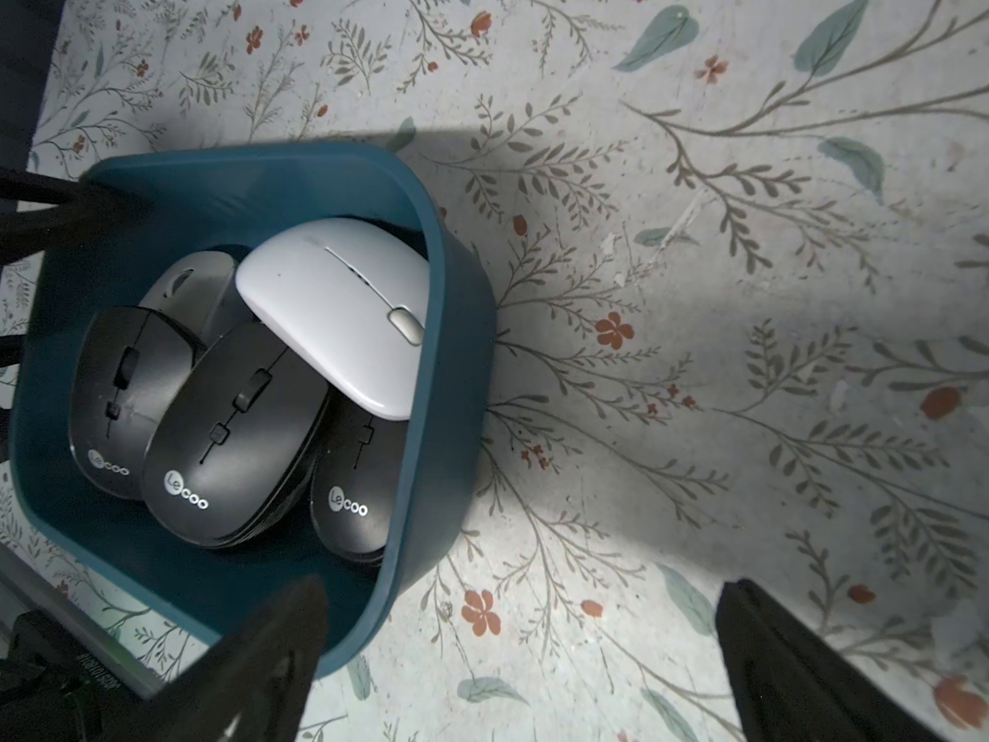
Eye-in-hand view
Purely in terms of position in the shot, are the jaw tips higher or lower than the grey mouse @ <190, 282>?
lower

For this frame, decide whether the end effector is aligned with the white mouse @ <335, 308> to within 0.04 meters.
no

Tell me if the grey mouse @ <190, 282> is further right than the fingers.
no

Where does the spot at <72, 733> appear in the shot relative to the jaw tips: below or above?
below

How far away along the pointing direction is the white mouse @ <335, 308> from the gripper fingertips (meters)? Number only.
0.076

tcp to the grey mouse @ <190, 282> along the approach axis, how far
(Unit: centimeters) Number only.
14.1

